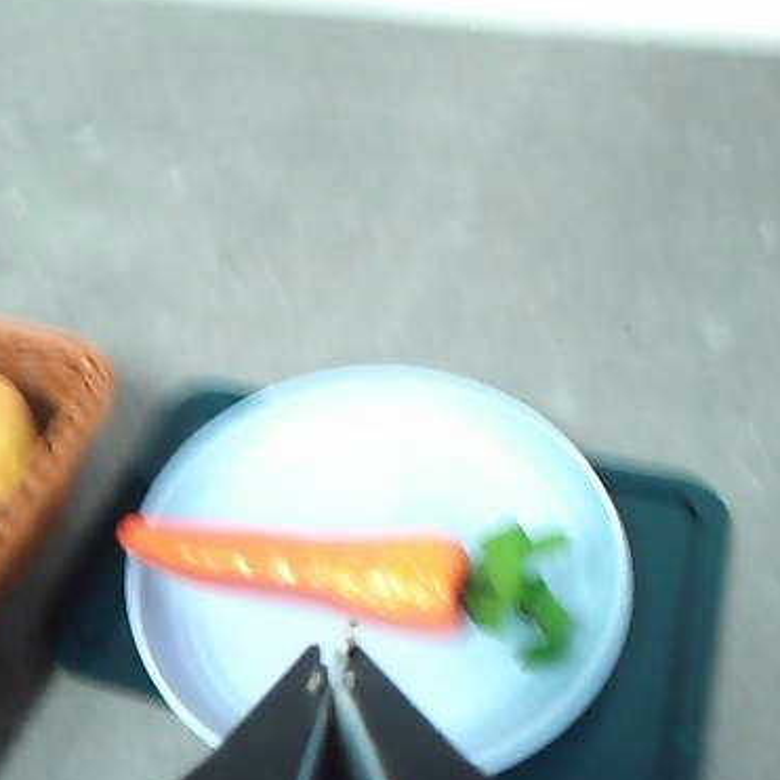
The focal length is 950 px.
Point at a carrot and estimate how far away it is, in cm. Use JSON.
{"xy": [396, 579], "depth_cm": 35.8}
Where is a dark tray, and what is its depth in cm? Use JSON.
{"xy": [621, 772], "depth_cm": 34.5}
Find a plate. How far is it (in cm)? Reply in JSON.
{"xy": [350, 448], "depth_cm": 44.5}
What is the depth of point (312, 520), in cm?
42.7
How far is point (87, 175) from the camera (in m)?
0.629
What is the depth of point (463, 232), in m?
0.552
